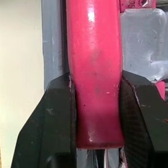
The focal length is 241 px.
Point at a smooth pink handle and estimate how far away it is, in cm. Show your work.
Location: (92, 4)
Edge pixels: (67, 36), (120, 34)
Apparent span = sqrt((120 - 67)**2 + (36 - 34)**2) = 53 px
True span ~ 2.0 cm
Distance from the camera = focal length * true span / apparent span = 241 * 2.0 / 53 = 9.1 cm
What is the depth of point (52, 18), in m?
0.105
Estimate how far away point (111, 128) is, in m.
0.082
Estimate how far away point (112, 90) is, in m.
0.085
